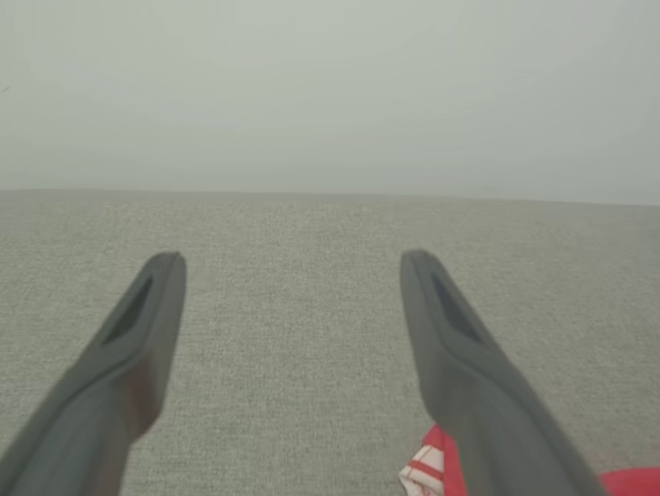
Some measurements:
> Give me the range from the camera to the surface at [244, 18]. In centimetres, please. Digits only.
57.2
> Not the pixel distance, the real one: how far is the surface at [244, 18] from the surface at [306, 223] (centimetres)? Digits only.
26.7
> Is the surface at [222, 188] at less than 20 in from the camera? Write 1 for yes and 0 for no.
0
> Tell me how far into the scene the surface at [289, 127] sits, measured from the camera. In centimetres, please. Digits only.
64.0
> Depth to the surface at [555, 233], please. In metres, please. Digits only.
0.456
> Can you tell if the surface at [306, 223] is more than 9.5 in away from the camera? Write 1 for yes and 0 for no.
1
